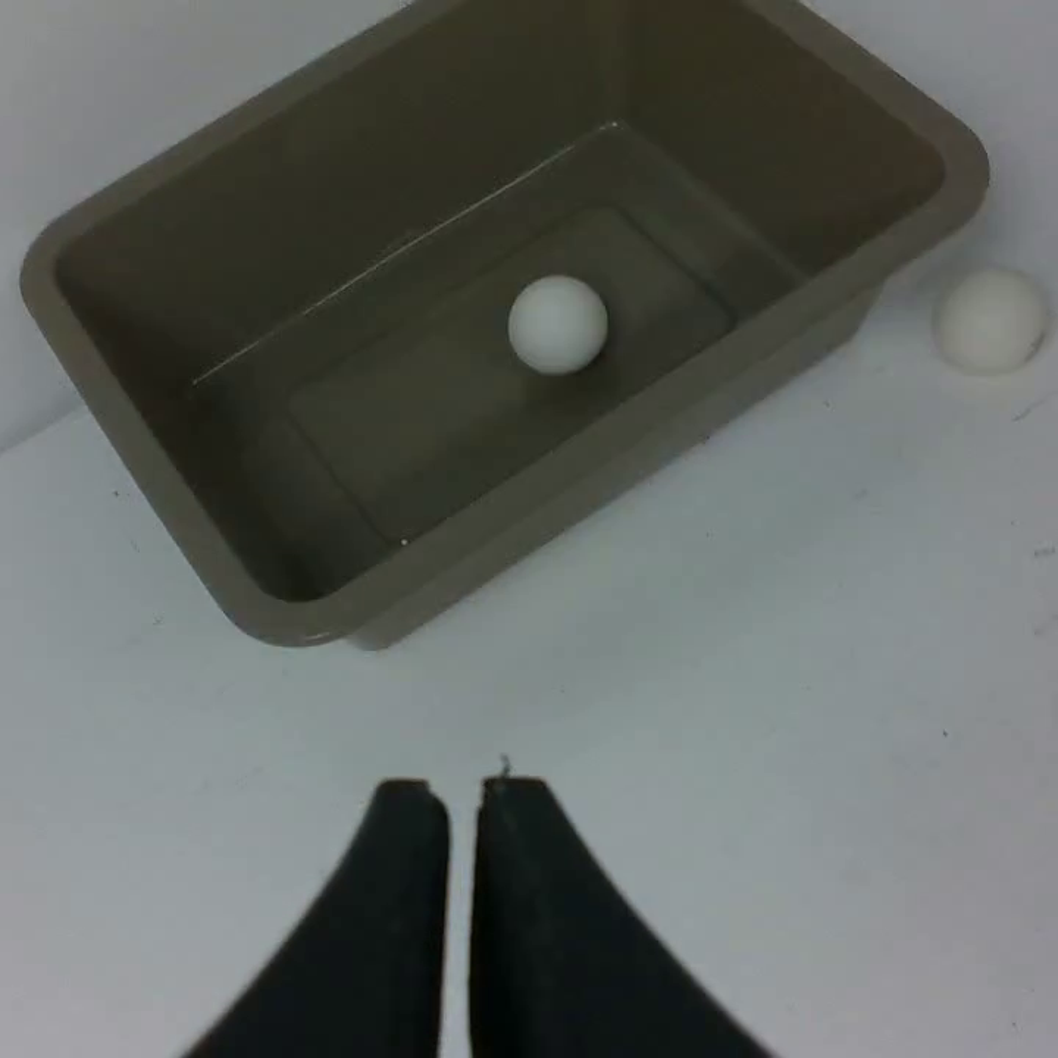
(1) Tell me how wide the white table tennis ball @ <557, 321> is.
A: 1.5 inches B: 0.5 inches C: 1.0 inches D: 0.7 inches
Solution: A: 1.5 inches
(2) The white table tennis ball @ <557, 321> — depth?
A: 20.5 inches B: 9.9 inches
Solution: A: 20.5 inches
